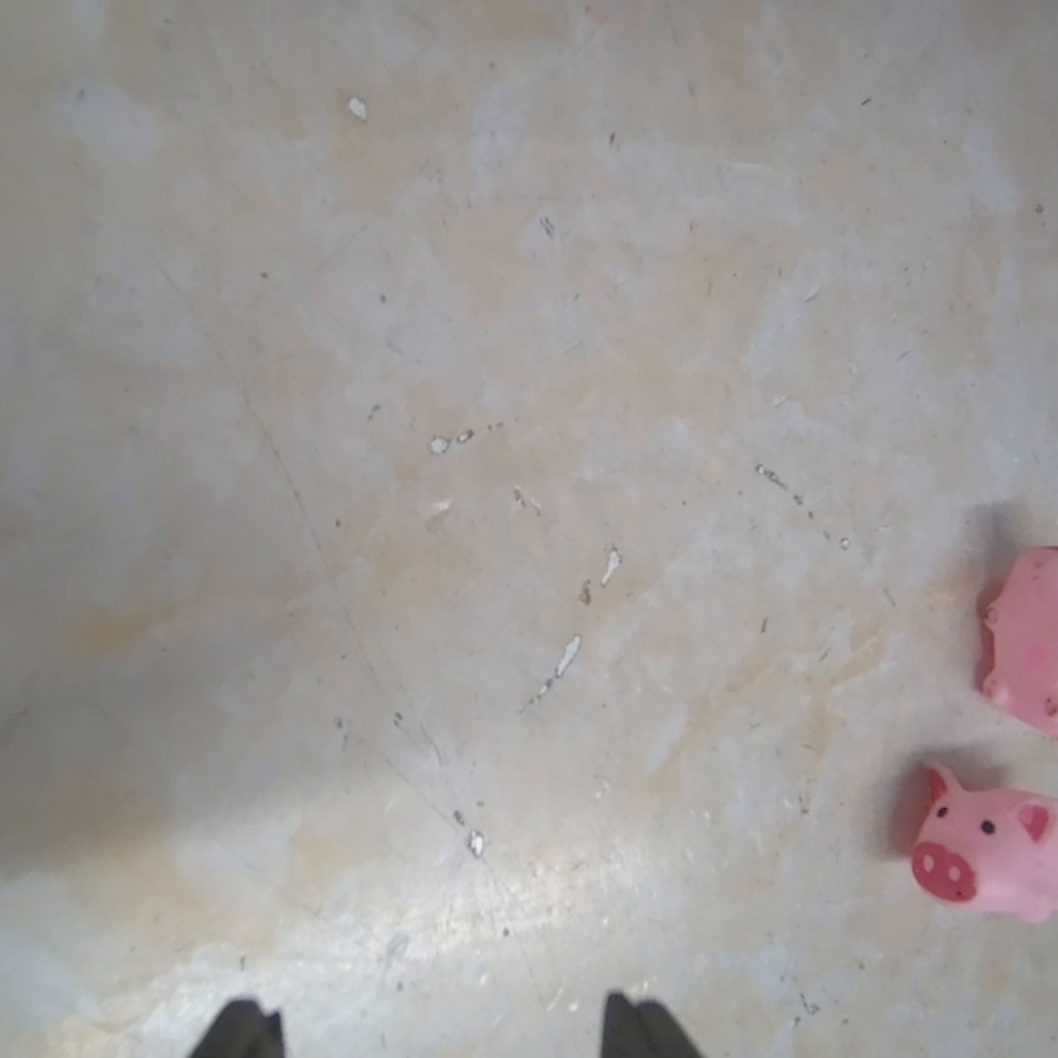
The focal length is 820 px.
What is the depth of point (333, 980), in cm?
16.1
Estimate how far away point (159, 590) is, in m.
0.149
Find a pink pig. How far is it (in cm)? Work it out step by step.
Location: (1006, 843)
Edge pixels: (985, 910), (1017, 790)
Apparent size = √((1017 − 985)² + (910 − 790)²) = 124 px
Physical size ≈ 2.8 cm
Depth = focal length × physical size ÷ apparent size = 820 × 2.8 ÷ 124 = 18.5 cm
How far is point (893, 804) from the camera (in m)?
0.214
